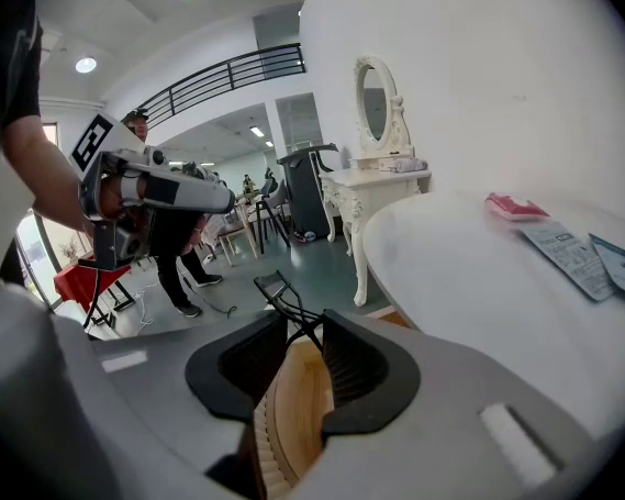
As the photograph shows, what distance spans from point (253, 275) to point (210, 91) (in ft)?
12.35

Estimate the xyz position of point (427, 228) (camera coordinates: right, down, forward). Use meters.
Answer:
(0.163, -0.028, 0.207)

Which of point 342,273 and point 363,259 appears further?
point 342,273

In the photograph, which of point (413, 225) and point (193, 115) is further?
point (193, 115)

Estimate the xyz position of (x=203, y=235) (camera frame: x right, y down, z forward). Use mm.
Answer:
(-1358, -158, 1840)

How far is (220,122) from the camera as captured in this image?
2661 mm

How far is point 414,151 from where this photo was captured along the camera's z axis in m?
0.72

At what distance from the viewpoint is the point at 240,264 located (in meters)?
1.84

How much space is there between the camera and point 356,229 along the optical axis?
801 millimetres

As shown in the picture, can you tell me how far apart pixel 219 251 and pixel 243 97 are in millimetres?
2921

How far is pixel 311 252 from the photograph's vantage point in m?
1.75

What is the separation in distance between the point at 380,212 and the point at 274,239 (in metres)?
2.11

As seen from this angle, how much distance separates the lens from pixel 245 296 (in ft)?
4.34

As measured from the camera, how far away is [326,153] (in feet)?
5.29

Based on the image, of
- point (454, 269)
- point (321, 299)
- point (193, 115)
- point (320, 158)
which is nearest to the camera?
point (454, 269)

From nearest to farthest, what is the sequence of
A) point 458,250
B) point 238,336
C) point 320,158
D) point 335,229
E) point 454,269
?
point 238,336, point 454,269, point 458,250, point 320,158, point 335,229

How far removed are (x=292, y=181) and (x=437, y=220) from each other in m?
1.69

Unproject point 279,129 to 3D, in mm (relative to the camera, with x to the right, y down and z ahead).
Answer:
(-621, -2280, 2629)

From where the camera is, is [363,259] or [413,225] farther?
[363,259]

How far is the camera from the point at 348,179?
0.80 m

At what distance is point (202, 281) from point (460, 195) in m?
2.06

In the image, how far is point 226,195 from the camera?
134mm

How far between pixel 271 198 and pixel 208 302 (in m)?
1.22
